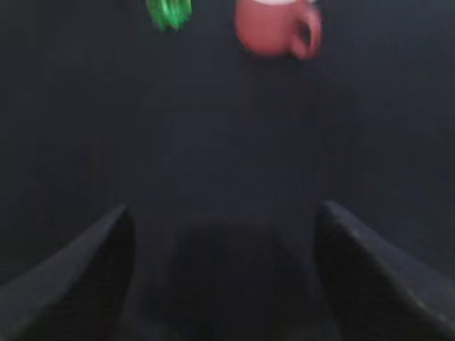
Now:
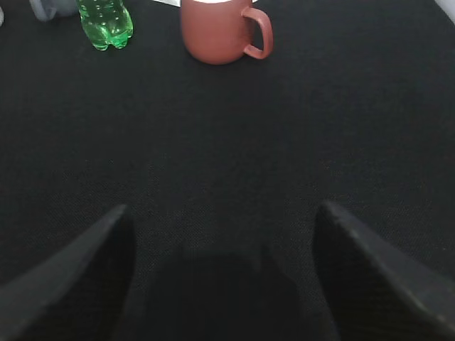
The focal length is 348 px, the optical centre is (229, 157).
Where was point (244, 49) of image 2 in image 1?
[292, 47]
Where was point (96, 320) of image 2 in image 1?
on the gripper
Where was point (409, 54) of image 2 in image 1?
out of view
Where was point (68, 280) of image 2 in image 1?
on the gripper
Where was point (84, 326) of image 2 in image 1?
on the gripper
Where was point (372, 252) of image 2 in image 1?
on the gripper
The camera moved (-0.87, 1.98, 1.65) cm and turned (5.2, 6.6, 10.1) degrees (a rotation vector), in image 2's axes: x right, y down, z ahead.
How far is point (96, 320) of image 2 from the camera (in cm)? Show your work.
Match in image 1: it moves with the camera, so can't triangulate
Estimated depth ≈ 8.7 cm
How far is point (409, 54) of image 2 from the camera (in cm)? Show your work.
Match in image 1: out of view, so can't triangulate
Estimated depth ≈ 31.8 cm
